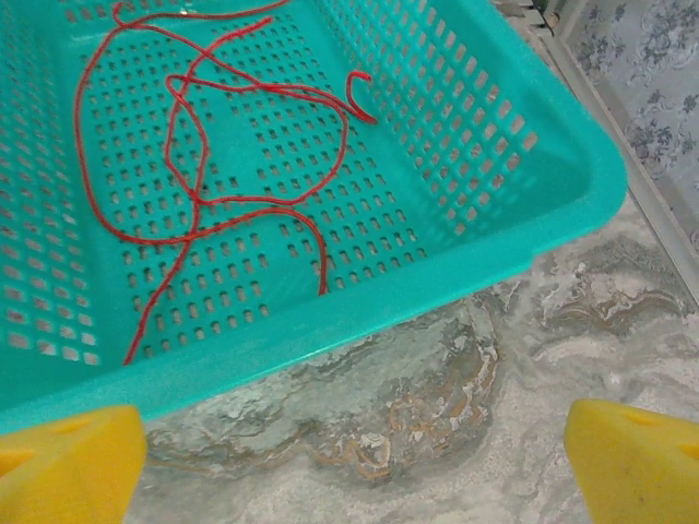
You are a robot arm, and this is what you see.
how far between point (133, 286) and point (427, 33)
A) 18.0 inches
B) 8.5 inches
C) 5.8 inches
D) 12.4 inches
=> B
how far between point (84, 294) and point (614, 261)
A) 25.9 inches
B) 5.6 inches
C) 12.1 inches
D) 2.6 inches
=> C
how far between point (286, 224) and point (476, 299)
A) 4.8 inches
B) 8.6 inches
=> A
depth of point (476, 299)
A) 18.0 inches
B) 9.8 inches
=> B
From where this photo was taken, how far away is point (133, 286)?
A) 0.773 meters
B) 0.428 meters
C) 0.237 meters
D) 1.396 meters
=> C
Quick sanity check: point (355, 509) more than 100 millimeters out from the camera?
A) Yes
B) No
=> A
